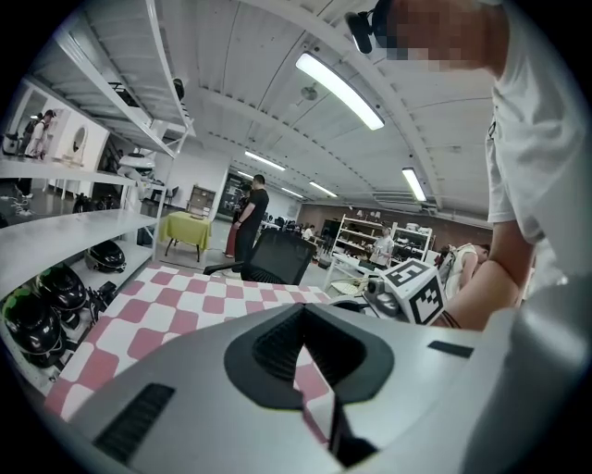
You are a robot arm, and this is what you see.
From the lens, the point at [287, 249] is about 104 centimeters away.
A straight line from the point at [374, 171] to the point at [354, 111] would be 215 centimeters long.
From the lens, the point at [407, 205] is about 333 centimeters away.
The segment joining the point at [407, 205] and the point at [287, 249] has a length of 403 centimeters.
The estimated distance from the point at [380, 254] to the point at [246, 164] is 528 centimeters.
